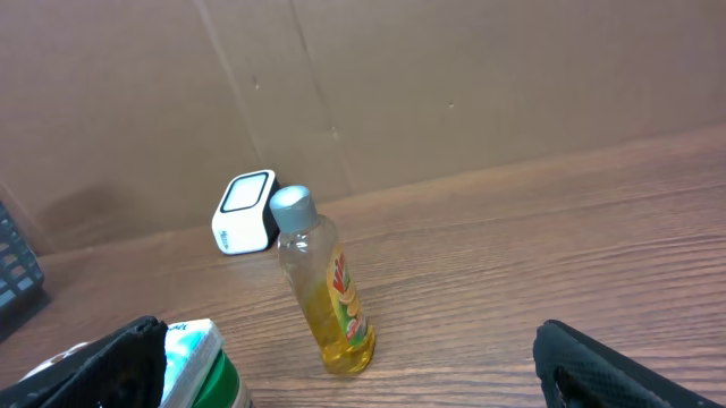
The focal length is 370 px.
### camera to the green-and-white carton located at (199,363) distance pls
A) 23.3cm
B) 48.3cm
A

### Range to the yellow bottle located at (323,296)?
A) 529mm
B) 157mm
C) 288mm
C

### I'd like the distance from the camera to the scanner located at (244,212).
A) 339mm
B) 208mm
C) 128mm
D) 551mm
D

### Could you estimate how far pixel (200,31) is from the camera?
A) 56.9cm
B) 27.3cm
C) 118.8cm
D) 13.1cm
A

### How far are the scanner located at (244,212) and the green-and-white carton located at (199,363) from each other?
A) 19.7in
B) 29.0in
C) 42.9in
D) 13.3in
D

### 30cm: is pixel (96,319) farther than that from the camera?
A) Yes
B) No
A

